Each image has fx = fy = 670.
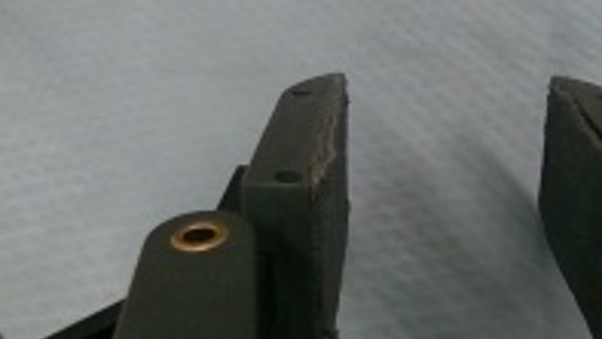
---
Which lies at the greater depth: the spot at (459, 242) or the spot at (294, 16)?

The spot at (294, 16)

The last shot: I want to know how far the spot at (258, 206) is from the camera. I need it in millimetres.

72 millimeters

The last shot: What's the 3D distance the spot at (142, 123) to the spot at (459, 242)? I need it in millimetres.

63 millimeters

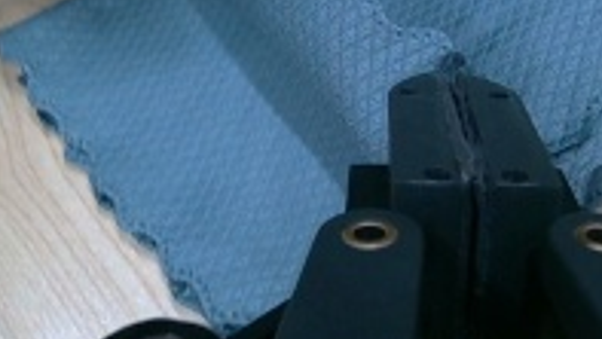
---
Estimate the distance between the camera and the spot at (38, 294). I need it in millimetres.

139 millimeters

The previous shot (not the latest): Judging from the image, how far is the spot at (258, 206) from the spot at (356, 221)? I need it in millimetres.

46 millimeters

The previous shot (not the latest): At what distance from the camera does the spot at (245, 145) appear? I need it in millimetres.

125 millimeters

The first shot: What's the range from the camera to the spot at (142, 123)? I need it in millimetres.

131 millimeters

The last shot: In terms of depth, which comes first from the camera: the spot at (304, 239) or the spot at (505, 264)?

The spot at (505, 264)

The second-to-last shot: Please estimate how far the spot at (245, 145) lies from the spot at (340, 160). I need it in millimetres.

41 millimeters

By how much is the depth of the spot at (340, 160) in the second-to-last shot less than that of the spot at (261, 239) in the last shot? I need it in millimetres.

32 millimeters

